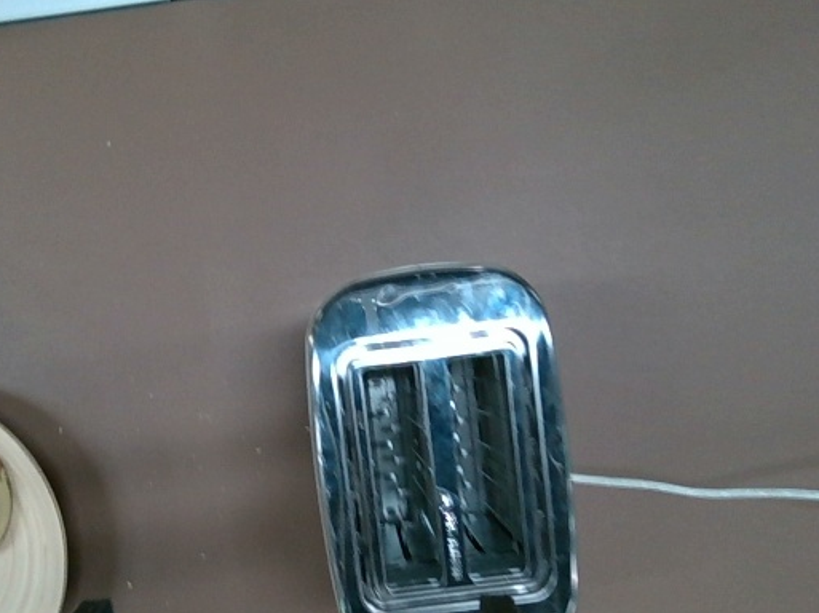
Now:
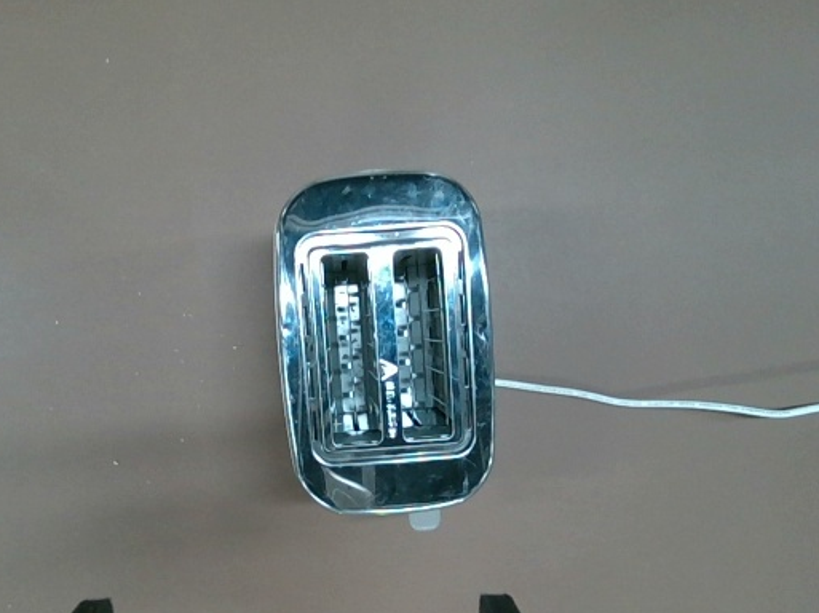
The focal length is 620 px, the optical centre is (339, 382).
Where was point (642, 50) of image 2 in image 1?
[696, 103]
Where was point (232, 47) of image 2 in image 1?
[244, 122]
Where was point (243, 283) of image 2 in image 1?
[265, 378]
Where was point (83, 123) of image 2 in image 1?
[84, 212]
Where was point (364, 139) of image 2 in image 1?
[393, 214]
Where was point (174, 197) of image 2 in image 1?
[186, 287]
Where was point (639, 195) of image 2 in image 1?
[703, 261]
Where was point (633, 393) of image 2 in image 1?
[710, 482]
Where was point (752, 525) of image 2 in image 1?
out of view
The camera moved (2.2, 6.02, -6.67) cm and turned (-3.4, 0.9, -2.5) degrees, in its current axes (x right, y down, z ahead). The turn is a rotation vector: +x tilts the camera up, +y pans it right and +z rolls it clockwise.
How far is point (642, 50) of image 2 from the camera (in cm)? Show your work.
Match in image 1: (696, 103)
Lens distortion: small
With the camera's turn undone = (696, 103) rotated by (3.4, -0.9, 2.5) degrees = (706, 76)
Disparity in x = 706 − 642 = 64 px
Pixels from centre = 706 − 339 = 367 px
Depth = (focal length × move right − pixels from centre × move ahead) / disparity = (620 × 2.2 − 367 × (-6.67)) / 64 = (1364 − (-2447.89)) / 64 = 3811.89 / 64 = 59.6 cm
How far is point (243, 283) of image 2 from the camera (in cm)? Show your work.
Match in image 1: (265, 378)
Lens distortion: small
With the camera's turn undone = (265, 378) rotated by (3.4, -0.9, 2.5) degrees = (256, 338)
Disparity in y = 338 − 283 = 55 px
Pixels from centre = 338 − 382 = -44 px
Depth = (focal length × move down − pixels from centre × move ahead) / disparity = (620 × 6.02 − (-44) × (-6.67)) / 55 = (3732.4 − 293.48) / 55 = 3438.92 / 55 = 62.5 cm
